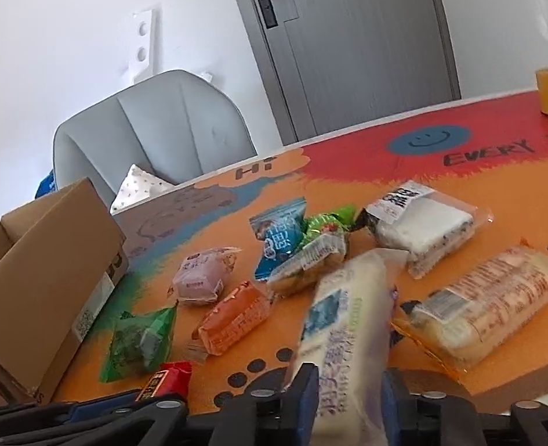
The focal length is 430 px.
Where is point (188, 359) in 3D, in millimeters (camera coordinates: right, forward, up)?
(-56, 261, -84)

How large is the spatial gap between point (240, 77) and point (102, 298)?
5.534 ft

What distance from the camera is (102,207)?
14.78 inches

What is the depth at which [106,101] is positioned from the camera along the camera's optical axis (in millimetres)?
1004

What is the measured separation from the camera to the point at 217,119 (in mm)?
1000

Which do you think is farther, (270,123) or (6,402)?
(270,123)

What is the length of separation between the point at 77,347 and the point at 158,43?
179.7cm

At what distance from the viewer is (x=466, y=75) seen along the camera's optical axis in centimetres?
168.7

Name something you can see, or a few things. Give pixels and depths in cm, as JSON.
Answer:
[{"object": "long white bread pack", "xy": [344, 335], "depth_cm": 14.3}]

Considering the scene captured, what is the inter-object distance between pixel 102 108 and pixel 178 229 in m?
0.686

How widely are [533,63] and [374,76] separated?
0.862 m

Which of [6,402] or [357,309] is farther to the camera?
[6,402]

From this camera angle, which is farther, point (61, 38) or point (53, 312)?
point (61, 38)

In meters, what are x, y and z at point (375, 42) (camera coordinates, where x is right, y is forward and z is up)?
(0.424, 1.795, 0.819)

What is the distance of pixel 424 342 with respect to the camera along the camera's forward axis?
18.4 centimetres

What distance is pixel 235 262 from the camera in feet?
1.148

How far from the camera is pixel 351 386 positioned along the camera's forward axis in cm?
12.6

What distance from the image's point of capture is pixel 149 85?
1025 millimetres
